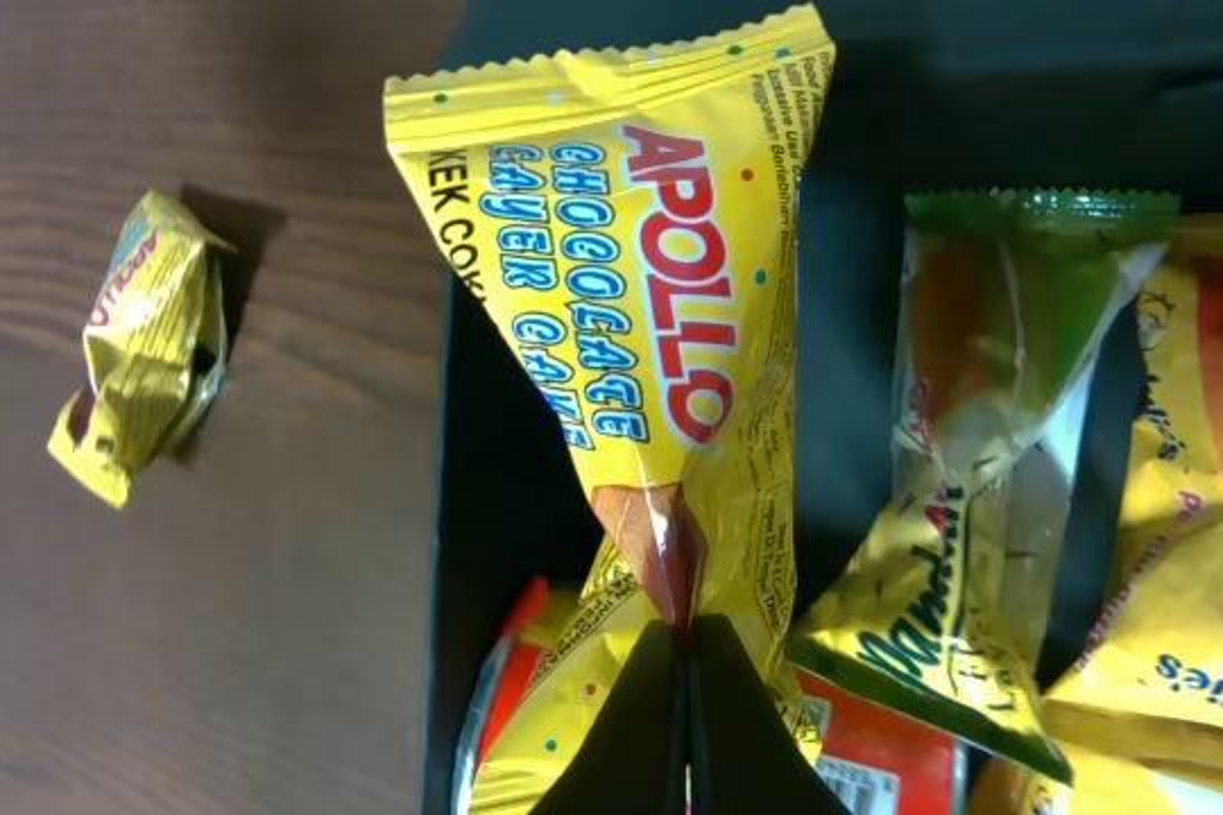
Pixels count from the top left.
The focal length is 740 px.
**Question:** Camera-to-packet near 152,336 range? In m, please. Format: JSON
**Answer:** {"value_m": 0.249}

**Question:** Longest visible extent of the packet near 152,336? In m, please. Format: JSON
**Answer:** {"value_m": 0.105}

